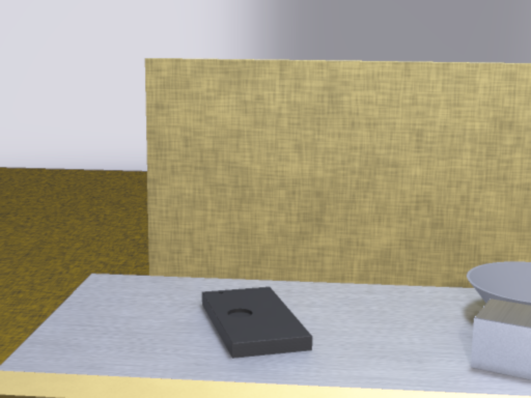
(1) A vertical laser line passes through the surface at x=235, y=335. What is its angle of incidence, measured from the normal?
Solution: 1 deg
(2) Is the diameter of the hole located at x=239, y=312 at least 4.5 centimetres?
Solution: No
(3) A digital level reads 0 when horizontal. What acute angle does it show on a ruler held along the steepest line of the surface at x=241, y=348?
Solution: 89 deg
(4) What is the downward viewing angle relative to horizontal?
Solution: 12 deg
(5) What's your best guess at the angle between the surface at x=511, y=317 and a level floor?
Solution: 0 deg
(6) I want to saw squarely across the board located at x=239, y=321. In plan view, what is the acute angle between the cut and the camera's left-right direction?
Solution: 15 deg
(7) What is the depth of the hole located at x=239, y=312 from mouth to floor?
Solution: 0.4 centimetres
